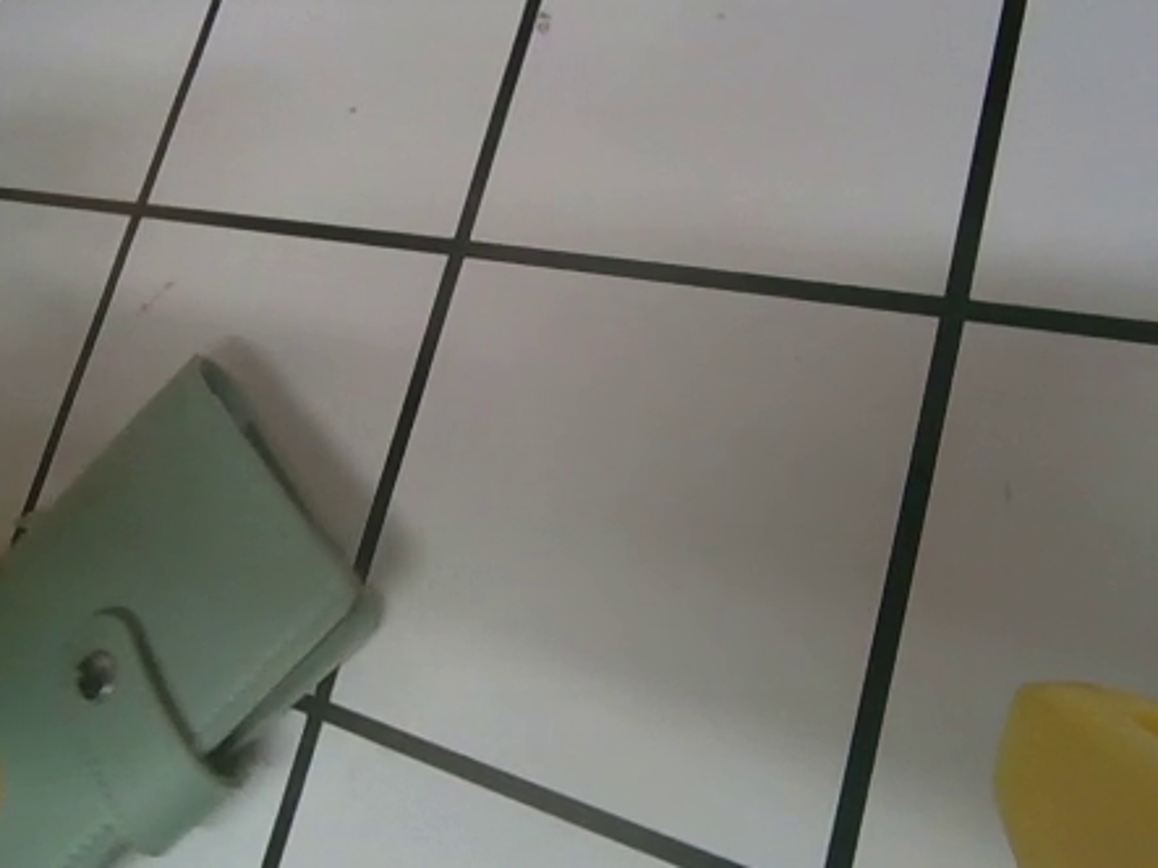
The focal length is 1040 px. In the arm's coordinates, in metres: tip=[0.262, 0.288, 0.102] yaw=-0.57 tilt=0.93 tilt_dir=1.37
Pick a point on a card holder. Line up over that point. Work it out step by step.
Card holder: at (171, 602)
Spot straight below the gripper: (733, 760)
Error right in the image ≈ -0.104 m
Error up in the image ≈ 0.031 m
Image right, in the arm's axes = (cos(yaw), sin(yaw)) = (cos(-0.57), sin(-0.57)) = (0.842, -0.540)
Image up, in the arm's axes = (-sin(yaw), cos(yaw)) = (0.540, 0.842)
Move = error right × image right + error up × image up = -0.104 × (0.842, -0.540) + 0.031 × (0.540, 0.842) = (-0.071, 0.082) m
Target = tip + move = (0.262, 0.288) + (-0.071, 0.082) = (0.191, 0.370) m
Distance to move = √((-0.071)² + 0.082²) = 0.108 m
Lined up before the move (within 0.02 m)? 0.108 ≥ 0.02, so no
